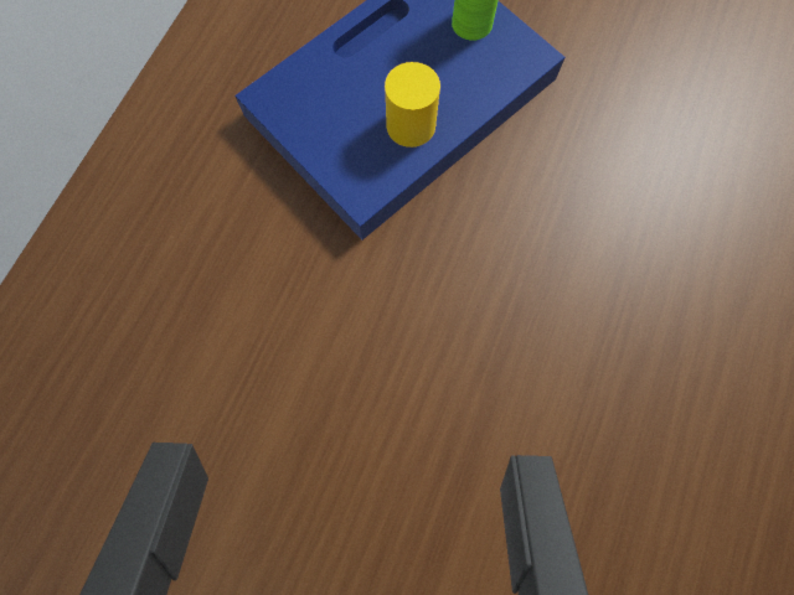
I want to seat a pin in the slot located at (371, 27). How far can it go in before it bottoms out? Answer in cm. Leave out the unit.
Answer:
1.1
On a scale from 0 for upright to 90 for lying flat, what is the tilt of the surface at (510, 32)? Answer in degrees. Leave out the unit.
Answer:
90
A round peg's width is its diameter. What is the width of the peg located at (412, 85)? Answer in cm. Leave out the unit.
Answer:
3.7
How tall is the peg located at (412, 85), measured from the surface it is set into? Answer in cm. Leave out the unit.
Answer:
4.6
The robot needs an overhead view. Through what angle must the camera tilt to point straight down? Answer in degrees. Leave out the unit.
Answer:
16
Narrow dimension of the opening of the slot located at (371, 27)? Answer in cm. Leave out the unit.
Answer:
2.1
